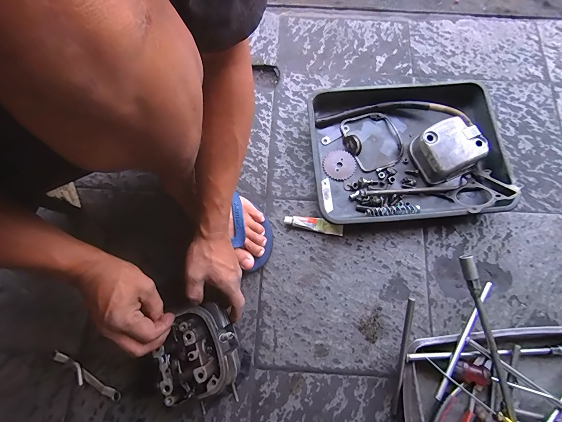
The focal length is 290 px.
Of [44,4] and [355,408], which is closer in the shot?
[44,4]

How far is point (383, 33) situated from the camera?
0.67 meters

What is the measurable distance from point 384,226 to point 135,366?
1.639 ft

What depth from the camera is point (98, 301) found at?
33.8cm

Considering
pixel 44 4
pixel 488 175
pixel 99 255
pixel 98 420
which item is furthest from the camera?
pixel 488 175

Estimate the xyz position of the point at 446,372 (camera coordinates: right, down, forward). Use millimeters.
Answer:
(246, 241, 427)

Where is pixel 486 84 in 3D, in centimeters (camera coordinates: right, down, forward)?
(44.6, -27.5, 62.2)

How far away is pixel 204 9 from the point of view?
0.24 meters

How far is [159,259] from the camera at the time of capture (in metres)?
0.54

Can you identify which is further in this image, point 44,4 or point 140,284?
point 140,284

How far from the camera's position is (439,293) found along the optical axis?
50.9cm

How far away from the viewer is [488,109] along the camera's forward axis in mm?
561

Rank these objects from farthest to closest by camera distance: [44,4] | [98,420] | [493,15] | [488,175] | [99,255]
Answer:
[493,15]
[488,175]
[98,420]
[99,255]
[44,4]

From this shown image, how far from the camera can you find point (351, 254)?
0.53m

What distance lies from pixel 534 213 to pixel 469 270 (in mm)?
239

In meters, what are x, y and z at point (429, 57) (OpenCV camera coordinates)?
(0.338, -0.351, 0.653)

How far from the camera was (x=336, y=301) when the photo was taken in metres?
0.51

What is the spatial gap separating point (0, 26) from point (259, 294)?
465 mm

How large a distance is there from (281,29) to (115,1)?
2.122 feet

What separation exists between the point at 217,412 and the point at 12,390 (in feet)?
1.11

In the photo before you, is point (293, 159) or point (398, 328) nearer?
point (398, 328)

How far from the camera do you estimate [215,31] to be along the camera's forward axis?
0.853 ft

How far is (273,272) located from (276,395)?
0.648 feet
